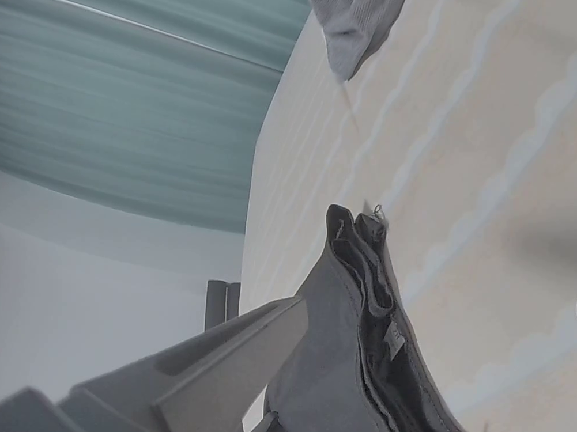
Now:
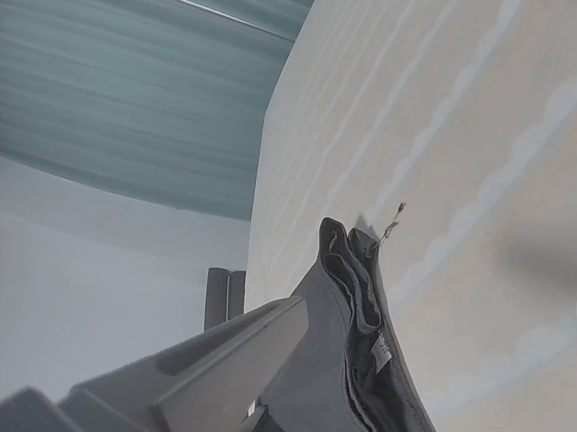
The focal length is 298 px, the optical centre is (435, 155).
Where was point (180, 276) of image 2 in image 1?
[179, 286]
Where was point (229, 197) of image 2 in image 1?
[224, 212]
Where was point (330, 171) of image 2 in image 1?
[287, 263]
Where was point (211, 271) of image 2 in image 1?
[210, 282]
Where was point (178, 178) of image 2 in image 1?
[176, 196]
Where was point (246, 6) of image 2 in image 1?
[234, 39]
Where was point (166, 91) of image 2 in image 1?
[162, 117]
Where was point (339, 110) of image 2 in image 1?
[293, 211]
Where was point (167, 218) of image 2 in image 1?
[166, 232]
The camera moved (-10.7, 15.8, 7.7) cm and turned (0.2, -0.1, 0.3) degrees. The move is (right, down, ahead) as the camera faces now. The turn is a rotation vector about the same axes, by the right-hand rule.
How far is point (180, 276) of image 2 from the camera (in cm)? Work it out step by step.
Same point in image 1: (179, 286)
Lens distortion: too large to triangulate
Depth ≈ 175.8 cm
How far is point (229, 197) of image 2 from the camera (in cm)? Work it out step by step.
Same point in image 1: (224, 212)
Lens distortion: too large to triangulate
Depth ≈ 203.1 cm
